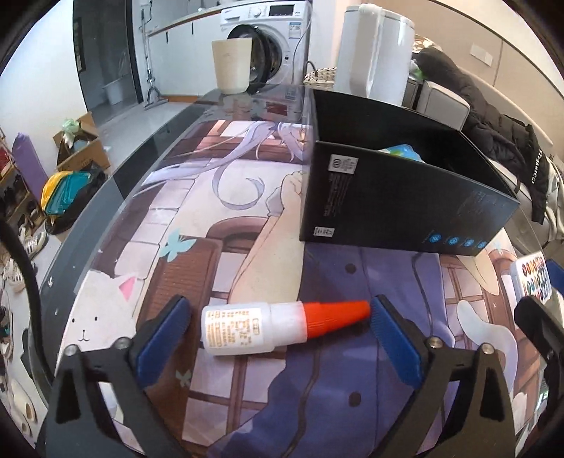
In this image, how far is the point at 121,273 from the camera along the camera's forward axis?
122 millimetres

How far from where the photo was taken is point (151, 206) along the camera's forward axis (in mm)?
163

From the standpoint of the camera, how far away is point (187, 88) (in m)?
1.501

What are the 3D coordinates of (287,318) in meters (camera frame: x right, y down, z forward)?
(0.003, 0.039, 0.095)

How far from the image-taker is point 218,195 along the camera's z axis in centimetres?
17.3

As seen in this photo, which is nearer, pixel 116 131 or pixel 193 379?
pixel 193 379

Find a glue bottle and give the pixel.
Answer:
[279,326]

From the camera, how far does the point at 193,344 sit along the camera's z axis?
100 millimetres

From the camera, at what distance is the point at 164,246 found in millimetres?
139

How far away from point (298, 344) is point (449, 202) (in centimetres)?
12.3

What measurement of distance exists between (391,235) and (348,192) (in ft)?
0.165

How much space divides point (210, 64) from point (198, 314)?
1.799 m

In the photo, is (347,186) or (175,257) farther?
(175,257)

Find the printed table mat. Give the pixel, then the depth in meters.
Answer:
[226, 197], 0.172 meters

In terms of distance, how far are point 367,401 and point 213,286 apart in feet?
0.366

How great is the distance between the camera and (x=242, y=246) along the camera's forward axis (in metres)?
0.142

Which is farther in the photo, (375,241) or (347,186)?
(375,241)

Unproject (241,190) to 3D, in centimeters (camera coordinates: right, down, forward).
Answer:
(-3.3, -3.7, 17.7)

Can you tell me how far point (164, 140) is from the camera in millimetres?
245
